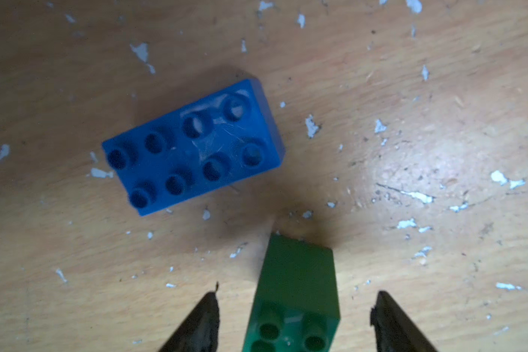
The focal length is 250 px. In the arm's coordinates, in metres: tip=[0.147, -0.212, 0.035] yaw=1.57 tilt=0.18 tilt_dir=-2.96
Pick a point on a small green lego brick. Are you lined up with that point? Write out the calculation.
Small green lego brick: at (294, 307)
Spot straight below the gripper: (288, 302)
Gap right in the image ≈ 0.003 m
Gap up in the image ≈ 0.004 m
Image right, in the arm's axes = (cos(yaw), sin(yaw)) = (cos(1.57), sin(1.57)) = (0.001, 1.000)
Image up, in the arm's axes = (-sin(yaw), cos(yaw)) = (-1.000, 0.001)
Move = gap right · image right + gap up · image up = 0.003 · (0.001, 1.000) + 0.004 · (-1.000, 0.001) = (-0.004, 0.003) m
Target = tip + move = (0.147, -0.212) + (-0.004, 0.003) = (0.143, -0.209) m
Length of the move = √((-0.004)² + 0.003²) = 0.005 m
Lined up (within 0.02 m)? 0.005 < 0.02, so yes
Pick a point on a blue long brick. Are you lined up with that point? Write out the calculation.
Blue long brick: at (192, 145)
Spot straight below the gripper: (288, 302)
Gap right in the image ≈ -0.035 m
Gap up in the image ≈ 0.054 m
Image right, in the arm's axes = (cos(yaw), sin(yaw)) = (cos(1.57), sin(1.57)) = (0.001, 1.000)
Image up, in the arm's axes = (-sin(yaw), cos(yaw)) = (-1.000, 0.001)
Move = gap right · image right + gap up · image up = -0.035 · (0.001, 1.000) + 0.054 · (-1.000, 0.001) = (-0.054, -0.035) m
Target = tip + move = (0.147, -0.212) + (-0.054, -0.035) = (0.093, -0.247) m
Length of the move = √((-0.054)² + (-0.035)²) = 0.064 m
Lined up (within 0.02 m)? 0.064 ≥ 0.02, so no
